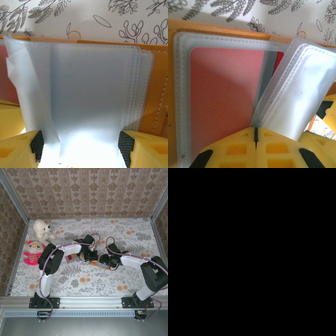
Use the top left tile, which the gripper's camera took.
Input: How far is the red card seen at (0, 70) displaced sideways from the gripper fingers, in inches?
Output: 2.9 to the left
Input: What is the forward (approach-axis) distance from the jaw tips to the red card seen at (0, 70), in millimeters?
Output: 47
